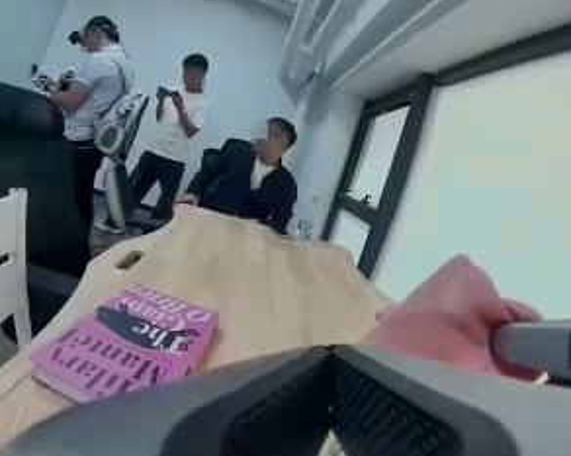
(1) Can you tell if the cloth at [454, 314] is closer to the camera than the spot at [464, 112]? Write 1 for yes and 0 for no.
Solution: 1
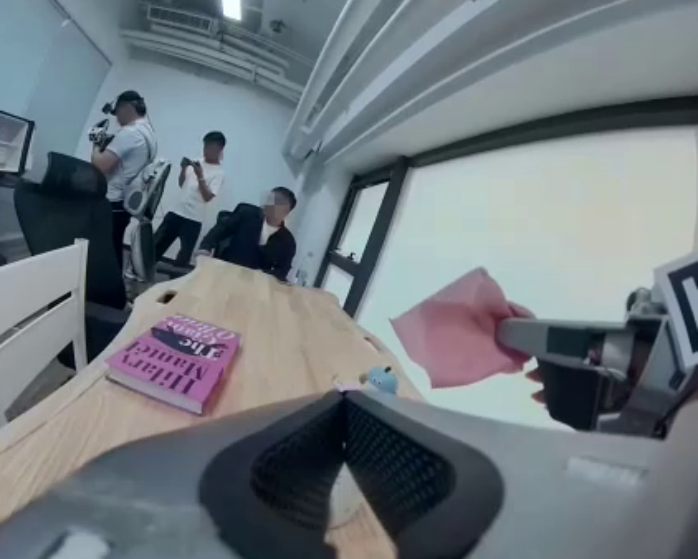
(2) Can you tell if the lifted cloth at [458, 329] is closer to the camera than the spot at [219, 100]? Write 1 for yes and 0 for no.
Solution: 1
